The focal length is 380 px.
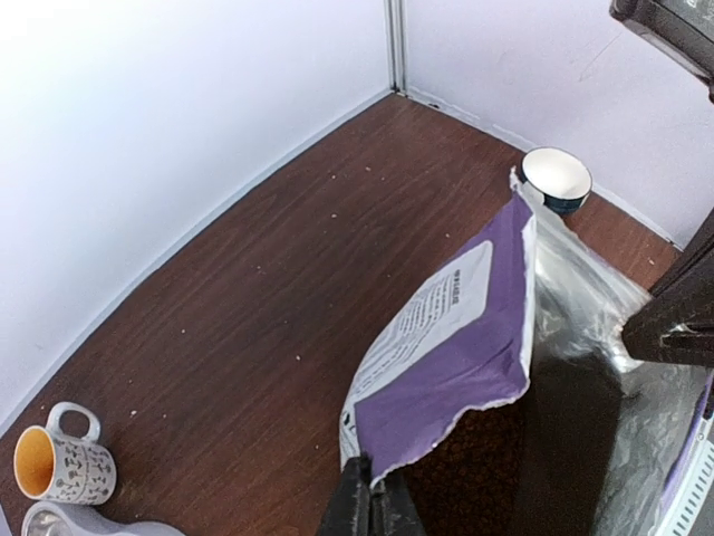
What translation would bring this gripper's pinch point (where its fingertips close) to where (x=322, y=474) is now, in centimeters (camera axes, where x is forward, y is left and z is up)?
(28.5, 5.0, -16.3)

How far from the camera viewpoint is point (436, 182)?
0.583 meters

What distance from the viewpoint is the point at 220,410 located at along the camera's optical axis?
424 millimetres

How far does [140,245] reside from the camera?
531 millimetres

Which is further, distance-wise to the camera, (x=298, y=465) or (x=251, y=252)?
(x=251, y=252)

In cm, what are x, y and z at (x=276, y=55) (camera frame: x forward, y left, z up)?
(52.6, 14.8, 36.4)

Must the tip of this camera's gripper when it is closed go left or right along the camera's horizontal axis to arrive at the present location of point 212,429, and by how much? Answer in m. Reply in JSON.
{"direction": "left", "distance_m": 0.191}

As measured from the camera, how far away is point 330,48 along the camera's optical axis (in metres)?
0.594

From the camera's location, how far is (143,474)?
38.3 cm

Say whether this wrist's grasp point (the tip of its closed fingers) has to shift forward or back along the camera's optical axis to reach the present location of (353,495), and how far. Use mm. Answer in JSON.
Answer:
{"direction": "back", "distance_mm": 21}

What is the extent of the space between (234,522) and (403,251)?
41.1cm

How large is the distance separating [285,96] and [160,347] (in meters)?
0.456

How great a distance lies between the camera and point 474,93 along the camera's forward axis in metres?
0.667

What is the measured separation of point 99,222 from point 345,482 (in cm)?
55.9

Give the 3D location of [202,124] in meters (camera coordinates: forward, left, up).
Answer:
(0.507, 0.252, 0.237)

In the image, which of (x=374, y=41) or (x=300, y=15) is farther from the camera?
(x=374, y=41)

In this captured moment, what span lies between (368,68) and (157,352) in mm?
653

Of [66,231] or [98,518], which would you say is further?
[66,231]

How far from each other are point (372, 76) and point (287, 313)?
0.531 meters

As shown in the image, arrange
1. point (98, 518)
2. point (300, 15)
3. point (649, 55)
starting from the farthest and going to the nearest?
1. point (300, 15)
2. point (649, 55)
3. point (98, 518)

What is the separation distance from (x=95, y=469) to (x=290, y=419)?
0.268 metres

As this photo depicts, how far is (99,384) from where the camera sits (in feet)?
1.482

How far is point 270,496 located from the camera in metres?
0.367

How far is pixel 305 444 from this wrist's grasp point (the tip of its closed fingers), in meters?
0.340

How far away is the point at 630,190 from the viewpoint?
21.41 inches

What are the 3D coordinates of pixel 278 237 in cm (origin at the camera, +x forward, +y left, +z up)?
(55.5, 13.4, 6.3)

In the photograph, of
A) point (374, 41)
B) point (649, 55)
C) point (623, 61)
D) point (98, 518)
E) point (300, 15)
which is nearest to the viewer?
point (98, 518)
